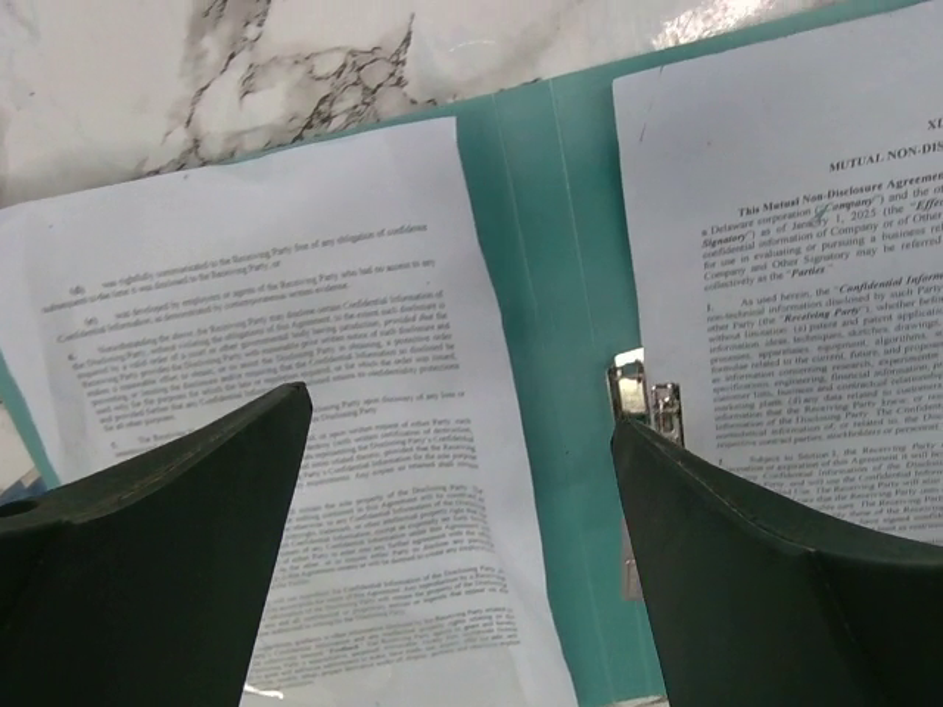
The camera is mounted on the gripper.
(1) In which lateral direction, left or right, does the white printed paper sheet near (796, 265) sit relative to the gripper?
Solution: right
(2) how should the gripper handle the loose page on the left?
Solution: Pinch it gently by an edge and lift slowly so it doesn't crease or tear.
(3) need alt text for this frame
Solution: Two dark gripper fingers reach over printed documents on a teal folder, with a marbled surface behind.
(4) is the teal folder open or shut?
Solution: Open, lying flat
